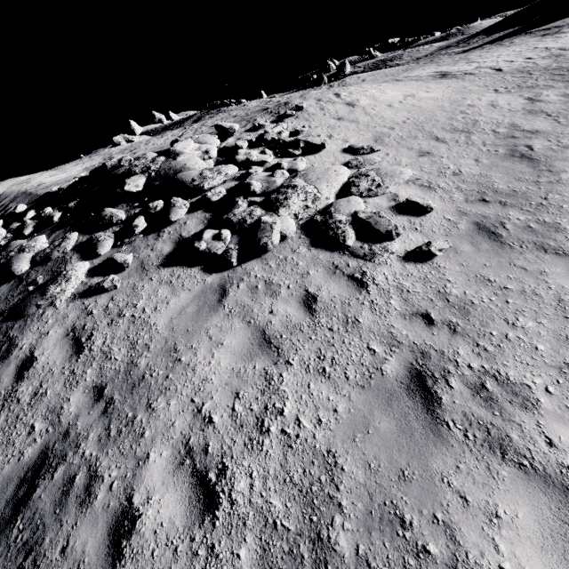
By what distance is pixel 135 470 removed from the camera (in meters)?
3.88

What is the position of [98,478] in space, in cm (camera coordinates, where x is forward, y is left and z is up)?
(395, 258, -269)

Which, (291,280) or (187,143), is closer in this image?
(291,280)

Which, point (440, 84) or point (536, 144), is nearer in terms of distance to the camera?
point (536, 144)

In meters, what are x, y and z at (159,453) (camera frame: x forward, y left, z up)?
(3.97, 1.74, -2.36)

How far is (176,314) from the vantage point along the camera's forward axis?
600 centimetres

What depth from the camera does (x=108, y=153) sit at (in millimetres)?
26891

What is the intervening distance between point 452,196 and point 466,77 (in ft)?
51.6

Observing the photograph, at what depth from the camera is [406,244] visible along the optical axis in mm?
6246

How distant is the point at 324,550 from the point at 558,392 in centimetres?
339

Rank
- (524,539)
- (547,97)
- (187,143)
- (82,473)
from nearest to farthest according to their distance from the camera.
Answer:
1. (524,539)
2. (82,473)
3. (187,143)
4. (547,97)

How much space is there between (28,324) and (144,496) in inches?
210

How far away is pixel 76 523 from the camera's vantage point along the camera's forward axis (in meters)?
3.61

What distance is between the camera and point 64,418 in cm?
484

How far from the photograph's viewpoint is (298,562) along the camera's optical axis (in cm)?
294

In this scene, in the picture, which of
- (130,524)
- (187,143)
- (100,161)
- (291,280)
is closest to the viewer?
(130,524)

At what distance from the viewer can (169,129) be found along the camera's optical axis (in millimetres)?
43938

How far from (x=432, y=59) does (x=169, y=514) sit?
49143 mm

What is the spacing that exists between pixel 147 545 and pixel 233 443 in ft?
4.46

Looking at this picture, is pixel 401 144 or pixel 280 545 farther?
pixel 401 144

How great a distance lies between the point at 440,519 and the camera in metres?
2.88

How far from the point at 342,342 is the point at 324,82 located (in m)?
81.7

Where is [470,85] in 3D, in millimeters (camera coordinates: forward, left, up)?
(15148, -9917, 10580)
